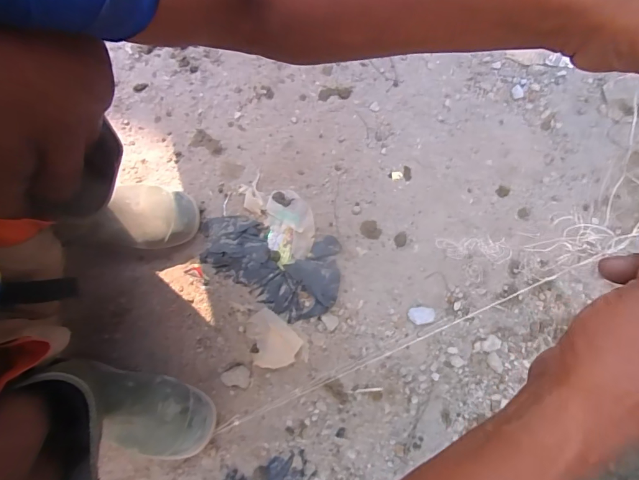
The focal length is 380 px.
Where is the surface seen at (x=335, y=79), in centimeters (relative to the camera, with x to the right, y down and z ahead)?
(2.9, -29.1, 68.7)

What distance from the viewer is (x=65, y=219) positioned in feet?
1.209

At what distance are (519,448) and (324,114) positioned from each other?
1.966ft

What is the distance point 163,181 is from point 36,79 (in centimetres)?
43.1

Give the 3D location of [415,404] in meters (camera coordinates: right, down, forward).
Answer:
(0.151, 0.258, 0.594)

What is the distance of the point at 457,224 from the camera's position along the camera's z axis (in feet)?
2.126

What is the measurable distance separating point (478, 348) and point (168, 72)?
0.715 m

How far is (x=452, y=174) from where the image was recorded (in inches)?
25.93

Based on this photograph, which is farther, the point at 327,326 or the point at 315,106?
the point at 315,106

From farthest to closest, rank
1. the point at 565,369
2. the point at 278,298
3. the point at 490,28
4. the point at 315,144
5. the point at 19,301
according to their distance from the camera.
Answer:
1. the point at 315,144
2. the point at 278,298
3. the point at 19,301
4. the point at 490,28
5. the point at 565,369

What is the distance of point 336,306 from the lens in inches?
24.16

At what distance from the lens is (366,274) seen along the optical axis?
62.6 centimetres

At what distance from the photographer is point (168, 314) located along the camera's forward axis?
59.4 centimetres

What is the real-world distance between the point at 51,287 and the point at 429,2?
44.0 centimetres

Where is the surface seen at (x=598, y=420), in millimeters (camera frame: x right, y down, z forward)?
(120, 78, 164)

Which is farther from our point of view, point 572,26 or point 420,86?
point 420,86

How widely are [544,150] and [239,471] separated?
2.384ft

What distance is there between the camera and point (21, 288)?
1.264 feet

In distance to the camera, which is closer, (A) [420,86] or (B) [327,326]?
(B) [327,326]

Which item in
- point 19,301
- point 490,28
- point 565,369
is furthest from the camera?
point 19,301

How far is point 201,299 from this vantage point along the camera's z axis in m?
0.601

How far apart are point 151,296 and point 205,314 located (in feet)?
0.299

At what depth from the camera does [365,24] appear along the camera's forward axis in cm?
26.2
